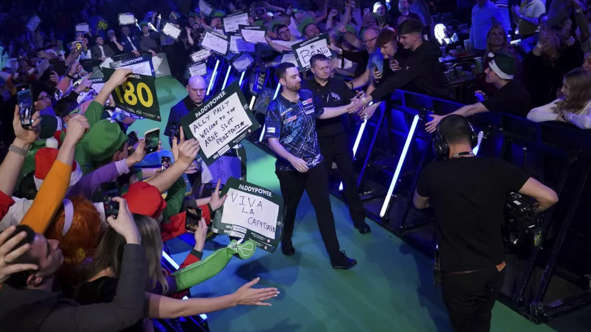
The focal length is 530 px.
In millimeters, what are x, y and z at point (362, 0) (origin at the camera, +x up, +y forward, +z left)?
(4458, 14292, -1800)

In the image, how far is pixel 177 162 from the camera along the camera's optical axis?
3.75 metres

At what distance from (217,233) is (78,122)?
1400 mm

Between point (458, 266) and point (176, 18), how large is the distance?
14.7 meters

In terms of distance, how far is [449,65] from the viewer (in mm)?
8492

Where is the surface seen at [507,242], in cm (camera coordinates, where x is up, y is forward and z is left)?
(-51, 358, -142)

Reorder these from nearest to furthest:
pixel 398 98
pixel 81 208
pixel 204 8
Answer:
pixel 81 208 < pixel 398 98 < pixel 204 8

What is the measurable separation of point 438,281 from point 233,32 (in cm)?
751

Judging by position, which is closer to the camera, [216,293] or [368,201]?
[216,293]

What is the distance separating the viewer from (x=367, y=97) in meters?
5.94

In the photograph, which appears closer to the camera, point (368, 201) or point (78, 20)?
point (368, 201)

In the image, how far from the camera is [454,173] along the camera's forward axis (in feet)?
10.8

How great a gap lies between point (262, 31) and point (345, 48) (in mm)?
1626

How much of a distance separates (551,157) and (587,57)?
1.07m

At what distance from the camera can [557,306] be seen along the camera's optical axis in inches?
171

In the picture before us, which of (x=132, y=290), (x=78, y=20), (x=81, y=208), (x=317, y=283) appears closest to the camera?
(x=132, y=290)

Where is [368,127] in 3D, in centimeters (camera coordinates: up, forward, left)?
(53, 732, -100)

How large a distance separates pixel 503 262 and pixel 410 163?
3290 millimetres

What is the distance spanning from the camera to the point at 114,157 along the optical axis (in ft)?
14.5

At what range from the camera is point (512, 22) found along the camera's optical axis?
1070cm

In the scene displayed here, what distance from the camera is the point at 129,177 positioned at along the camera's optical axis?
14.9ft

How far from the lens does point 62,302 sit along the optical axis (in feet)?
7.52

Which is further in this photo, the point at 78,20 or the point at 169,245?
the point at 78,20
